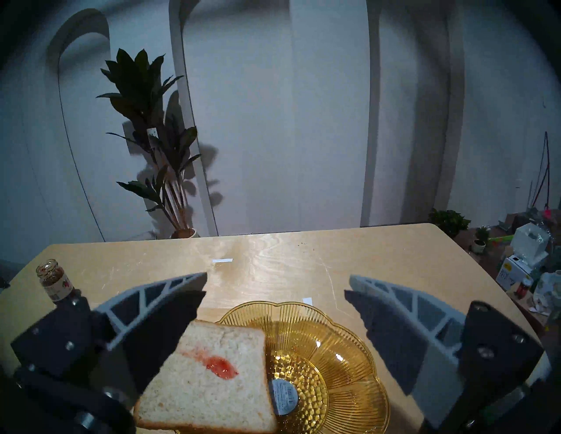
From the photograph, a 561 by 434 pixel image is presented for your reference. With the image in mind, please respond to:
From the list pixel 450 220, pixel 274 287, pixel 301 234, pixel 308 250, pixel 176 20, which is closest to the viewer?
pixel 274 287

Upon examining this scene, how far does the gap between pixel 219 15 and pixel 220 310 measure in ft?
6.204

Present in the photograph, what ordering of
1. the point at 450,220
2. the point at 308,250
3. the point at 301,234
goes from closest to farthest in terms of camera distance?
the point at 308,250
the point at 301,234
the point at 450,220

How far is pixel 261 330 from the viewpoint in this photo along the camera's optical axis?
248mm

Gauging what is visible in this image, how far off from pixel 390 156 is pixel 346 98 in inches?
26.18

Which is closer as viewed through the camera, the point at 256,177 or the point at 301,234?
the point at 301,234

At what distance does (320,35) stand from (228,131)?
0.934 m

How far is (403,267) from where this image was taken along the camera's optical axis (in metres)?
0.390

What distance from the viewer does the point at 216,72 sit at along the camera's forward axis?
1.464 meters

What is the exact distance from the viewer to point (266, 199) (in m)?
1.884

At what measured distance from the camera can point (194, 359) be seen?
20.0 cm

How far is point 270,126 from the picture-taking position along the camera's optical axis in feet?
5.336

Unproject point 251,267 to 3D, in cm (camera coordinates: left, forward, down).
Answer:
(5.2, 43.2, 10.3)

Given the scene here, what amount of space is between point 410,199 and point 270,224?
4.313ft

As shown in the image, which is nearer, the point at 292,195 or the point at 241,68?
the point at 241,68

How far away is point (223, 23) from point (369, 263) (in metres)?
1.826

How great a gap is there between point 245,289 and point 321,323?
15.5 centimetres

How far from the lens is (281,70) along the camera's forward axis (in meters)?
1.455

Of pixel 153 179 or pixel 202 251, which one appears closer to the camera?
pixel 202 251

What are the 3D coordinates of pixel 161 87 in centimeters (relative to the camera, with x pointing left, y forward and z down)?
(71.5, 118.7, -79.9)

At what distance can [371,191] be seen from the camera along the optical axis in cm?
184.3

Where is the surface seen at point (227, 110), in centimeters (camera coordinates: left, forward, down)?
(38.4, 158.4, -81.8)

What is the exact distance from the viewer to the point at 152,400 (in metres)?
0.153
